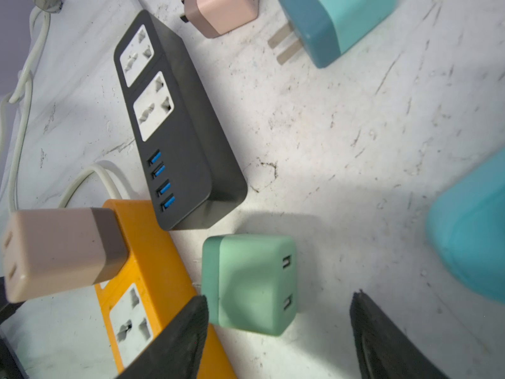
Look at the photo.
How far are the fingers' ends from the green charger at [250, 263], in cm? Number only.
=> 2.0
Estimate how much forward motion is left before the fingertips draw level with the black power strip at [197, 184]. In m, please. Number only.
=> 0.042
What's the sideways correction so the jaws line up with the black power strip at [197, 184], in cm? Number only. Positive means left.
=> +4.2
